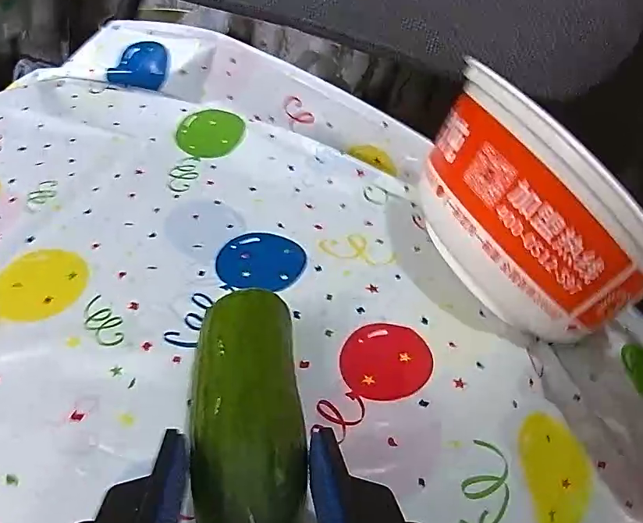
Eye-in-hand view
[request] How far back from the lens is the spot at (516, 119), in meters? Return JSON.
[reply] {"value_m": 0.154}
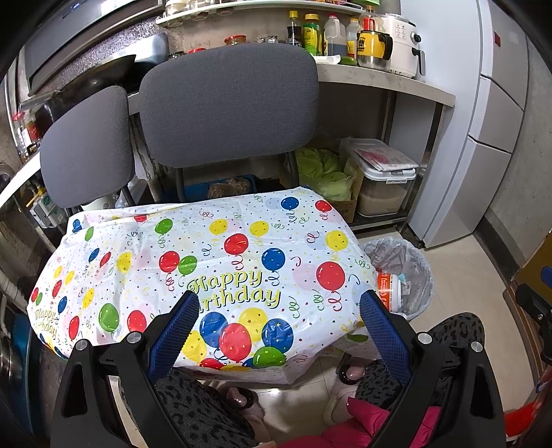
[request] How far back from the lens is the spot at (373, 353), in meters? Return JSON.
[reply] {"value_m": 0.358}
